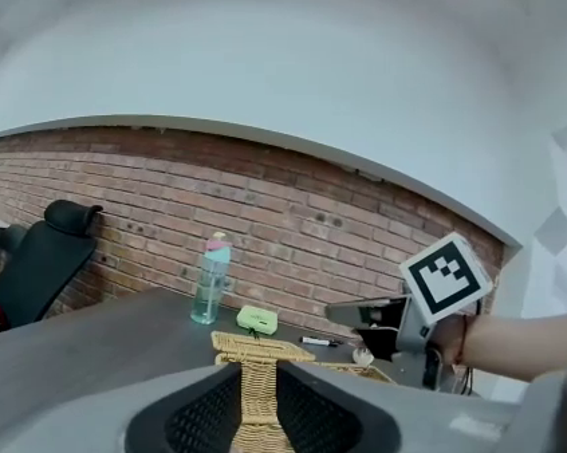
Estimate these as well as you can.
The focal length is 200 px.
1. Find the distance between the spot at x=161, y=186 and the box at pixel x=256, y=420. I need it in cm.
91.9 centimetres.
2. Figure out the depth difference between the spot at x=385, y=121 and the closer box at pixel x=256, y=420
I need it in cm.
61.7 centimetres.
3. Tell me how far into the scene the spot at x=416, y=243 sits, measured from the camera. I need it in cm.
84.1 centimetres.
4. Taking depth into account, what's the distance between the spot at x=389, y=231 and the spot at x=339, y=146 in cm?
41.1 centimetres.
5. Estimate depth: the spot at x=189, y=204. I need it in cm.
80.3 centimetres.
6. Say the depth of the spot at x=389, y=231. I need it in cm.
83.8 centimetres.
